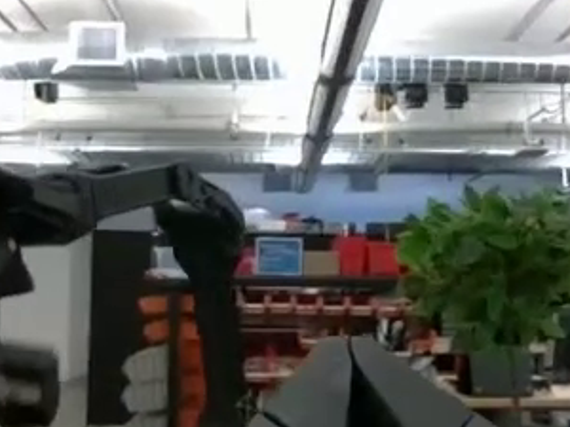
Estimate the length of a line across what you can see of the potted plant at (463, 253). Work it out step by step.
Physical span ≈ 18.5 cm
Opposite edges: (411, 218), (556, 316)
Apparent span = √((556 - 411)² + (316 - 218)²) = 175 px
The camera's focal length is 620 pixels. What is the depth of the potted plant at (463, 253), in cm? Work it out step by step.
Distance = focal length × physical span / apparent span = 620 × 18.5 / 175 = 65.5 cm
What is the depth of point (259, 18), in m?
4.305
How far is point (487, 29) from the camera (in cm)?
429.2
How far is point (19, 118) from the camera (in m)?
5.066
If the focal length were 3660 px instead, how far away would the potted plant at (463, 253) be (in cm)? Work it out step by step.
Distance = focal length × physical span / apparent span = 3660 × 18.5 / 175 = 386.9 cm
